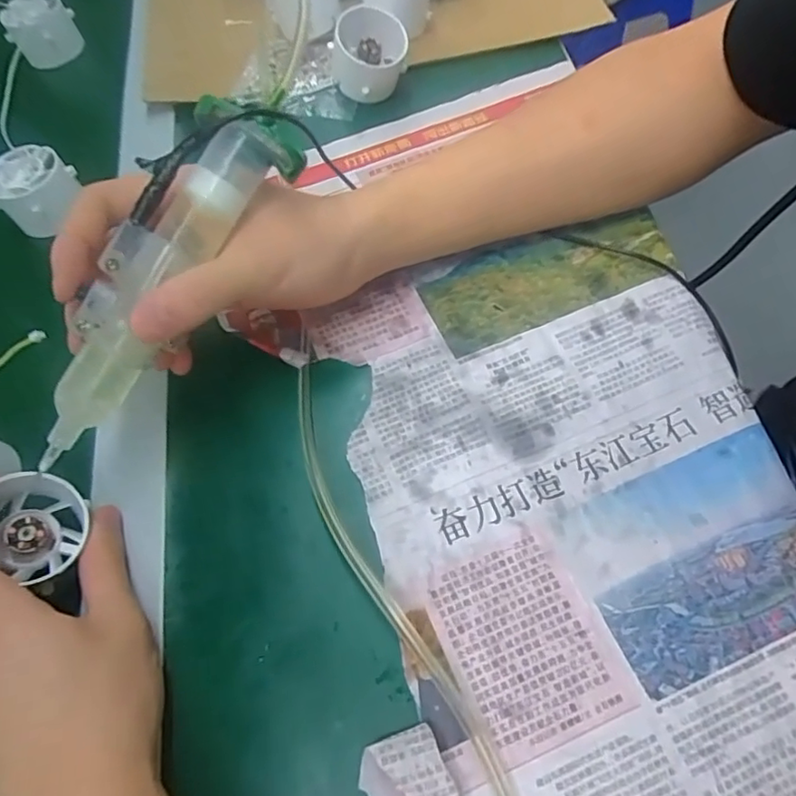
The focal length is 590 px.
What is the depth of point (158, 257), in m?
0.24
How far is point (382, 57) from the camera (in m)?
0.40
